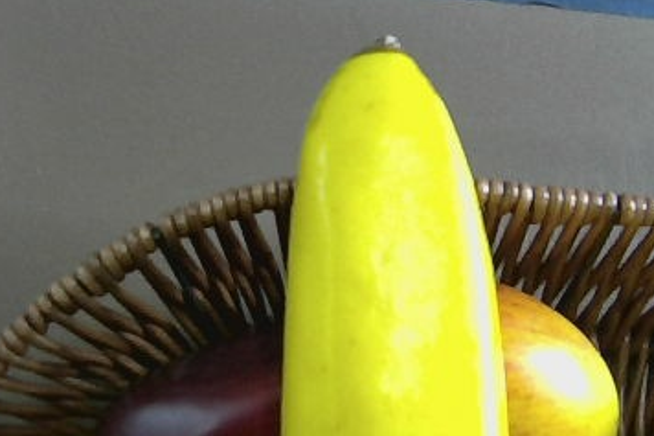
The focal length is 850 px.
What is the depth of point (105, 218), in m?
0.242
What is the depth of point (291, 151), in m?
0.244
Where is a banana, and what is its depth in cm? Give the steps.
Pixel: (392, 422)
Endpoints: (284, 348), (499, 336)
Size in the image = √((499 − 284)² + (348 − 336)²) = 215 px
Real size ≈ 3.8 cm
Distance = focal length × real size ÷ size in the image = 850 × 3.8 ÷ 215 = 15.0 cm
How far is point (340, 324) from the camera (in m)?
0.146
